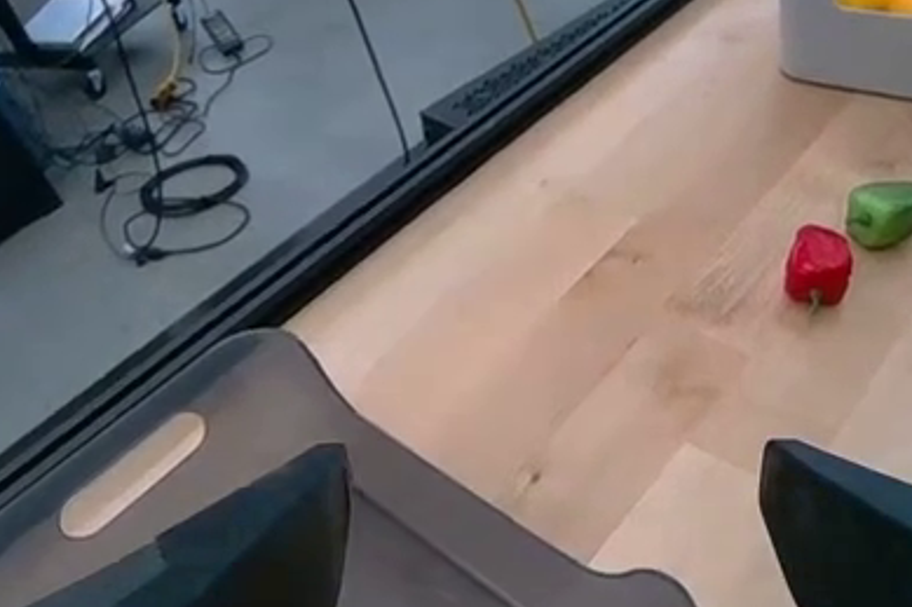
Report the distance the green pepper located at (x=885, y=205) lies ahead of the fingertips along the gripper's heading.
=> The green pepper located at (x=885, y=205): 26.4 cm.
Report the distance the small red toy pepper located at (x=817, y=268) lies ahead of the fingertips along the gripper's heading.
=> The small red toy pepper located at (x=817, y=268): 23.5 cm.
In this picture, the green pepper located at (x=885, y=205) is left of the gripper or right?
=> The answer is right.
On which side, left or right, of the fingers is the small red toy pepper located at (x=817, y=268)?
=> right
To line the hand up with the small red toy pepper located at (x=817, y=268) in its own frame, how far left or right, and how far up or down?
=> To line the gripper up with the small red toy pepper located at (x=817, y=268) in its own frame, it should move 13.8 cm to the right and 2.3 cm down.
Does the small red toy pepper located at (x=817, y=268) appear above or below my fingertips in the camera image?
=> The small red toy pepper located at (x=817, y=268) appears above the fingertips in the camera image.
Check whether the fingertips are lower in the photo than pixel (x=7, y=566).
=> No.
